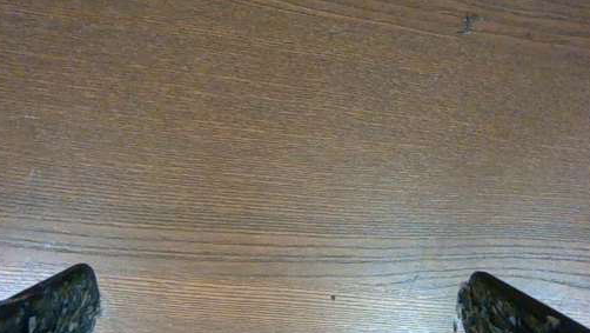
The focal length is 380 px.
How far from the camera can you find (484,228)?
266 millimetres

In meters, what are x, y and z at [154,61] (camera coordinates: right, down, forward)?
(-0.083, -0.062, 0.223)

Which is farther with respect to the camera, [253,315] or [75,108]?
[253,315]

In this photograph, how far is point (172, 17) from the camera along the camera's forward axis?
0.721 feet

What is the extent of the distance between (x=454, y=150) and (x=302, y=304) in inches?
5.69

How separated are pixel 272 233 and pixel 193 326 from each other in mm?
82

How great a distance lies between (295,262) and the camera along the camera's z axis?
255 mm

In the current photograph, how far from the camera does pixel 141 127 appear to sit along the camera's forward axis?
0.229 metres

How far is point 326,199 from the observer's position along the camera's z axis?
0.819 feet

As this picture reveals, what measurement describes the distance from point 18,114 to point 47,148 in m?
0.025

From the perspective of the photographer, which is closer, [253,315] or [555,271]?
[253,315]

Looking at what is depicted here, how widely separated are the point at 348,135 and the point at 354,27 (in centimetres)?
6.7

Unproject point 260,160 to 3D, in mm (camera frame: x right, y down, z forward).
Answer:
(-22, -4, 240)

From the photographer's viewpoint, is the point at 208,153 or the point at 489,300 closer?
the point at 489,300

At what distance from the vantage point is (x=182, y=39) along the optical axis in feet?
0.730

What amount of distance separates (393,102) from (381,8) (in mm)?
58

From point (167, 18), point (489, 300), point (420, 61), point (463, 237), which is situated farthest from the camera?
point (463, 237)

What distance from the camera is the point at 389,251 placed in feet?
0.856

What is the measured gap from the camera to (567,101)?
0.257m

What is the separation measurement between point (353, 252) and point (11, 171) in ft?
0.717

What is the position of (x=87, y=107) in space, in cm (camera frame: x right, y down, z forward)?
(-12.3, -3.5, 22.3)

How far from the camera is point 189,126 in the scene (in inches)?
9.12

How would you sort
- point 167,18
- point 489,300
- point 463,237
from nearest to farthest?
1. point 489,300
2. point 167,18
3. point 463,237
